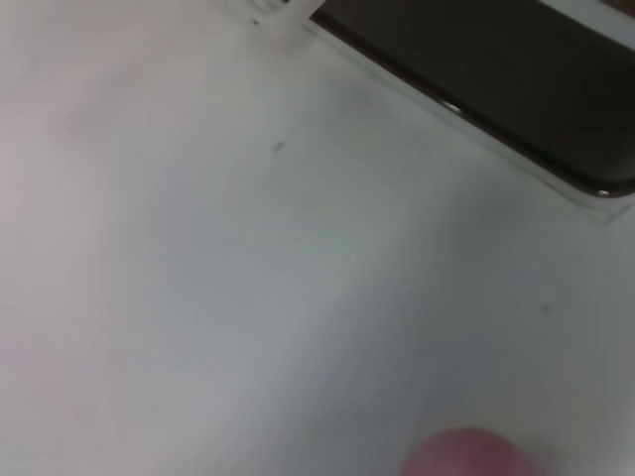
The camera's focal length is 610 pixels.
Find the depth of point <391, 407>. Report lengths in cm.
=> The depth is 24 centimeters.
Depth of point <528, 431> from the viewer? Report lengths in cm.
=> Looks like 23 centimeters.
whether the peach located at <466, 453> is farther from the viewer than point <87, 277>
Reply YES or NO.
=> NO.
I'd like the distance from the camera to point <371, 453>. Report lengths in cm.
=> I'd say 23 centimeters.
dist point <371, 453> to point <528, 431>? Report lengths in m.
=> roughly 0.06 meters
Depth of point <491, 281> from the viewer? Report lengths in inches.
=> It's about 10 inches away.
